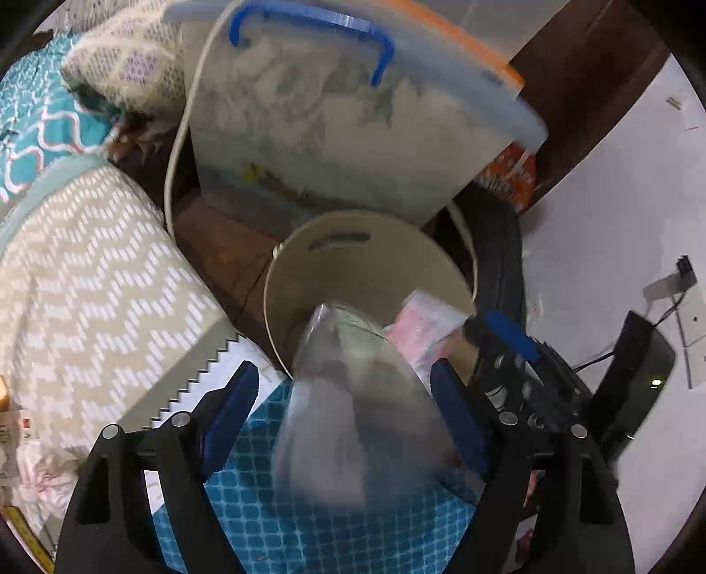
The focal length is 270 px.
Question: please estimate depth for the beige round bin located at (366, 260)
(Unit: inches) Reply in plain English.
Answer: From where the picture was taken, the beige round bin located at (366, 260) is about 12.8 inches away.

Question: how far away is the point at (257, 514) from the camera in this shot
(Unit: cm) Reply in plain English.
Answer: The depth of the point at (257, 514) is 12.4 centimetres.

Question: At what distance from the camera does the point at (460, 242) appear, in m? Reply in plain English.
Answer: Relative to the camera, the point at (460, 242) sits at a depth of 0.613 metres.

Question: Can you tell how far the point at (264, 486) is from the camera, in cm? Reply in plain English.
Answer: From where the picture was taken, the point at (264, 486) is about 13.5 centimetres away.

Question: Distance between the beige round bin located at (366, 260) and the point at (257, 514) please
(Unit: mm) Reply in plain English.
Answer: A string stretched from the beige round bin located at (366, 260) to the point at (257, 514) would measure 282 millimetres.

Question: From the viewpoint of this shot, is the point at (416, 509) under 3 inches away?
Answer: no

